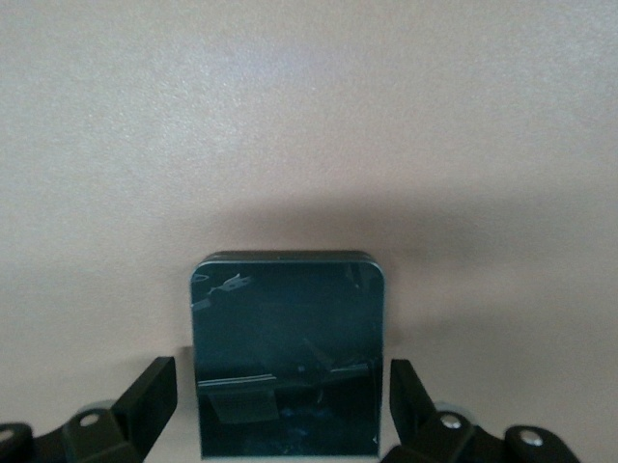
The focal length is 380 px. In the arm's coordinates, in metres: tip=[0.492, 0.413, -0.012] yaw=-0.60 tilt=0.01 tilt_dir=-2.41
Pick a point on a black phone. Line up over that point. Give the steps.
Black phone: at (288, 357)
Spot straight below the gripper: (286, 368)
Error right in the image ≈ 0.003 m
Error up in the image ≈ 0.015 m
Image right, in the arm's axes = (cos(yaw), sin(yaw)) = (cos(-0.60), sin(-0.60)) = (0.825, -0.565)
Image up, in the arm's axes = (-sin(yaw), cos(yaw)) = (0.565, 0.825)
Move = error right × image right + error up × image up = 0.003 × (0.825, -0.565) + 0.015 × (0.565, 0.825) = (0.011, 0.011) m
Goal = tip + move = (0.492, 0.413) + (0.011, 0.011) = (0.503, 0.424) m
Length of the move = √(0.011² + 0.011²) = 0.016 m
Lined up to begin with (within 0.02 m)? 0.016 < 0.02, so yes
